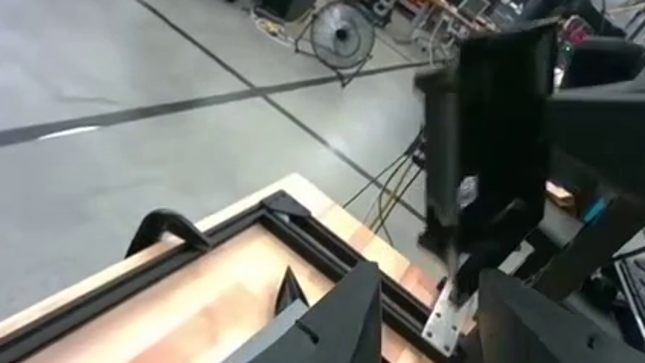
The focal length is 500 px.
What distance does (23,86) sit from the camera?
219.9cm

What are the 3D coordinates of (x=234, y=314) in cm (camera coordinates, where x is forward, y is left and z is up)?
(56.9, 9.8, -15.1)

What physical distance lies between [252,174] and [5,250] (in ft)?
3.735

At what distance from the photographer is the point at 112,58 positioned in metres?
2.724

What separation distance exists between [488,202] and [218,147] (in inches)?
98.00

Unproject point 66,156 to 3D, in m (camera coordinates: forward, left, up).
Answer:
(1.984, 0.942, 0.091)

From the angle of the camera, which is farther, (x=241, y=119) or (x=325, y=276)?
(x=241, y=119)

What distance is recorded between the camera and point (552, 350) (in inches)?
2.55

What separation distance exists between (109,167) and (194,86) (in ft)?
3.278

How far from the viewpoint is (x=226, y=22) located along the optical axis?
3.924 meters

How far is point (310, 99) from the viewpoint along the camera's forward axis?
3.556 meters

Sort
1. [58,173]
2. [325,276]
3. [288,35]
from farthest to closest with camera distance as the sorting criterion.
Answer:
[288,35] > [58,173] > [325,276]

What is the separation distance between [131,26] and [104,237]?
5.879 ft

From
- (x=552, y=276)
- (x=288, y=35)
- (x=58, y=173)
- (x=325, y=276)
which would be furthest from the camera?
(x=288, y=35)

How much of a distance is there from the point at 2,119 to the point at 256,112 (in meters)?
1.322

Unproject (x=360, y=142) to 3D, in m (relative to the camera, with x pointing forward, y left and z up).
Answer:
(3.362, -0.267, 0.261)

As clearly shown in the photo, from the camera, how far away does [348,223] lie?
2.727 feet

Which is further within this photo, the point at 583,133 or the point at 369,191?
the point at 369,191

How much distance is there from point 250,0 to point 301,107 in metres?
1.516

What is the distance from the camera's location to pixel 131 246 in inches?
24.27

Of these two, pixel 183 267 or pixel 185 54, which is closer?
pixel 183 267

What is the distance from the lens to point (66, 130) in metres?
2.109

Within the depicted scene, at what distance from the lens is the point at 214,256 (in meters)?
0.627
